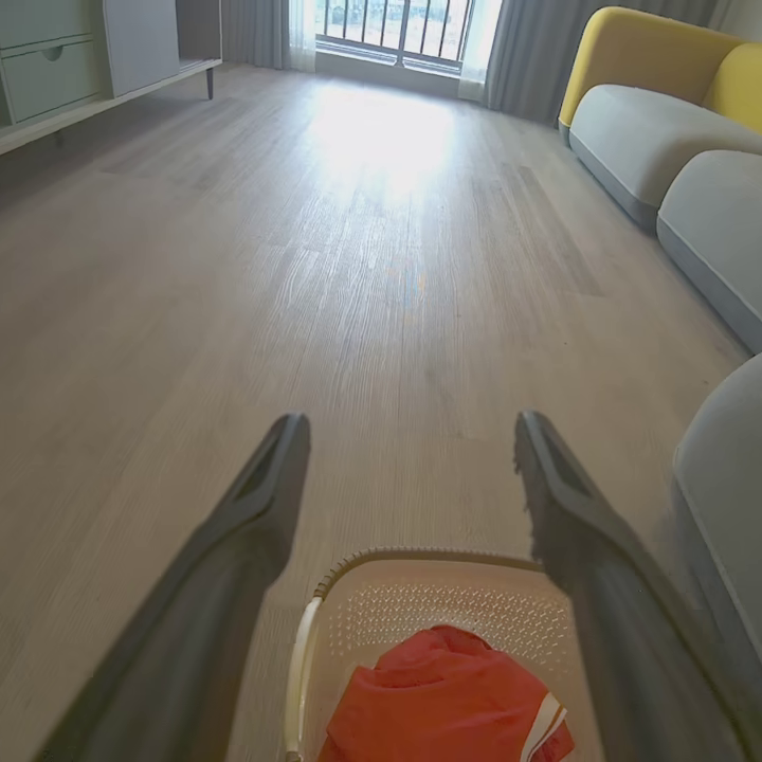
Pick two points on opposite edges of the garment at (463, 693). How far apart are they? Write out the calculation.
True size ~ 18.1 cm
Edge pixels: (344, 693), (549, 693)
Size in the image = 549 - 344 = 205 px
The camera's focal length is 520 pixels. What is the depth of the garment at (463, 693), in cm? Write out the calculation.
Distance from the camera = focal length * true size / size in the image = 520 * 18.1 / 205 = 45.9 cm
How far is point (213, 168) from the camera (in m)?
1.600
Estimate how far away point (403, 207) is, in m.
1.583
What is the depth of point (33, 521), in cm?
60.3
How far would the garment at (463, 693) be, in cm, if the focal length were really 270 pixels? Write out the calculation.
Distance from the camera = focal length * true size / size in the image = 270 * 18.1 / 205 = 23.8 cm
